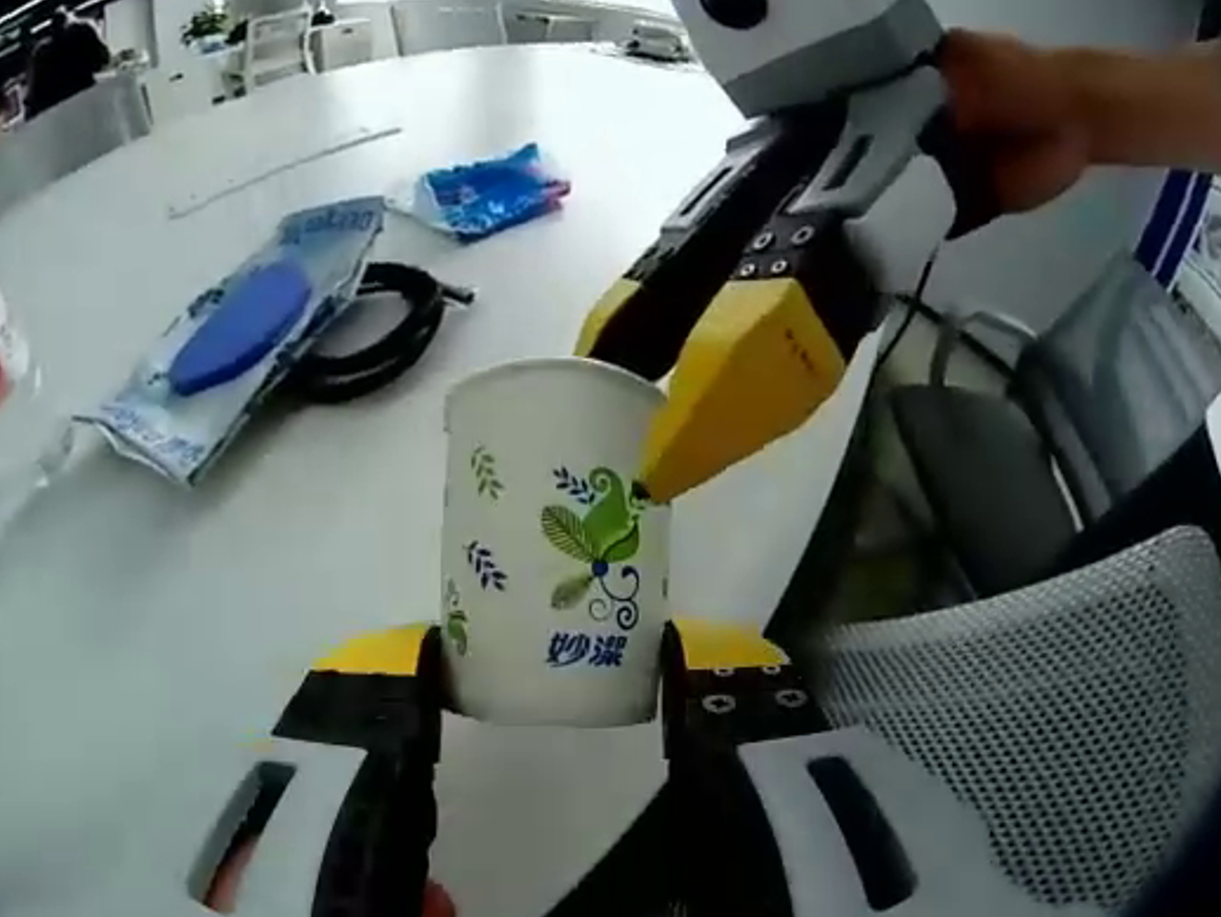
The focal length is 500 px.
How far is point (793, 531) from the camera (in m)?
0.201
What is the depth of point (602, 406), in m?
0.103
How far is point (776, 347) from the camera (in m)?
0.085
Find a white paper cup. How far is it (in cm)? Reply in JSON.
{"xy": [552, 555], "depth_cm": 9.3}
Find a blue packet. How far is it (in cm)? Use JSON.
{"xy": [489, 199], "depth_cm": 36.8}
